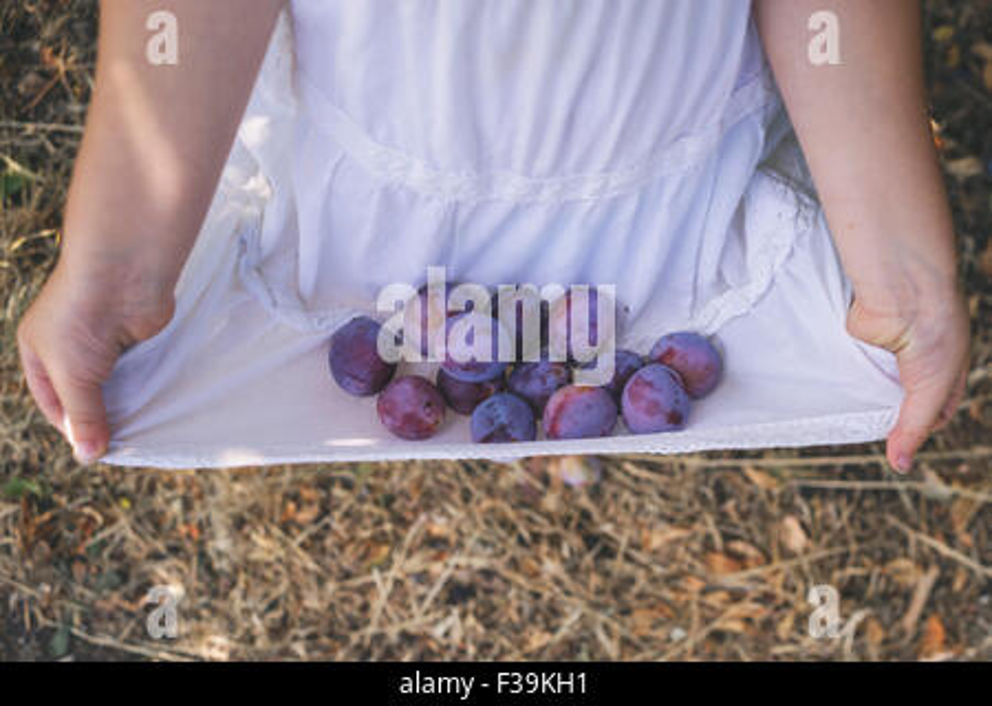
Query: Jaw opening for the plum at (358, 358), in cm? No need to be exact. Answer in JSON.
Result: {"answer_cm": 4}
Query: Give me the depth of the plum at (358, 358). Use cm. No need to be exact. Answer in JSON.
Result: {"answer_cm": 71}
